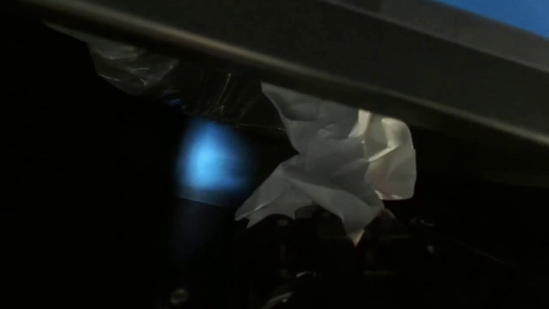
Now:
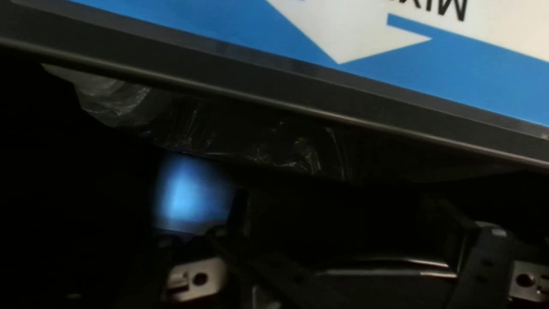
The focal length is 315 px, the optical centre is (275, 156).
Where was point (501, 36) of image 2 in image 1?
out of view
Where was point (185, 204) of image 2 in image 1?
[210, 173]
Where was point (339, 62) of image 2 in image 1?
out of view
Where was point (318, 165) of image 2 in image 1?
hidden
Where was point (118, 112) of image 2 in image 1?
[144, 80]
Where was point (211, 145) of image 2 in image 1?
[244, 114]
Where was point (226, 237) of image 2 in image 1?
on the gripper
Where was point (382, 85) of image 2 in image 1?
out of view
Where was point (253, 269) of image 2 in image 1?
on the gripper
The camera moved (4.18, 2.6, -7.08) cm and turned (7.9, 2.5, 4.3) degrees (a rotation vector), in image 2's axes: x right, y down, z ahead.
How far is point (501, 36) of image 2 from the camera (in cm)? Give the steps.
Same point in image 1: out of view, so can't triangulate
Depth by eye ≈ 18.5 cm
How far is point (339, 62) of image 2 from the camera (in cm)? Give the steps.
Same point in image 1: out of view, so can't triangulate
Depth by eye ≈ 16.2 cm
